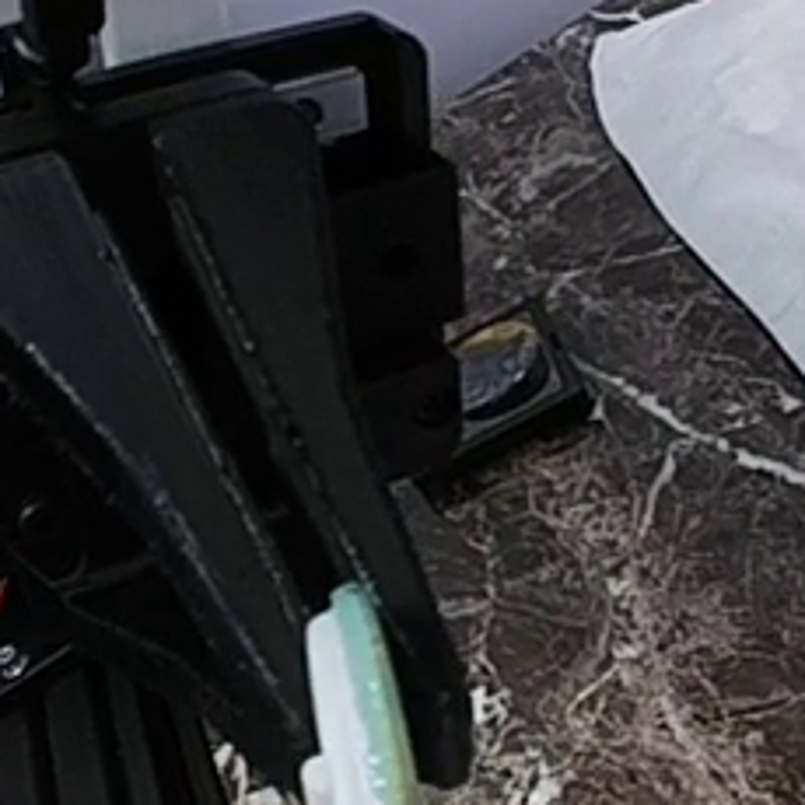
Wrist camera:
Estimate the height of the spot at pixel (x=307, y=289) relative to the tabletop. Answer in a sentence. It's 21 cm up.
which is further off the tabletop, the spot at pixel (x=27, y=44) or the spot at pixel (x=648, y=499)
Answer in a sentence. The spot at pixel (x=27, y=44) is higher.
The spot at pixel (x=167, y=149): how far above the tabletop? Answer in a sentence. It's 22 cm up.
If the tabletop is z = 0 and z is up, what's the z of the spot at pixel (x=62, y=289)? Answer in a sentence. It's 22 cm up.
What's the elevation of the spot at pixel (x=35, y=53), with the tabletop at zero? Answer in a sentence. It's 23 cm up.
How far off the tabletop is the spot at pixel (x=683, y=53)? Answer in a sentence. It's 2 cm up.
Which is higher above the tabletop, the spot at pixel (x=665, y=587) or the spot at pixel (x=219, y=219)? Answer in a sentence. It's the spot at pixel (x=219, y=219).
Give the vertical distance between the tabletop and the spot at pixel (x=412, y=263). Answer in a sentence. Its height is 18 cm.
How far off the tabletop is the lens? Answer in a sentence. It's 26 cm up.
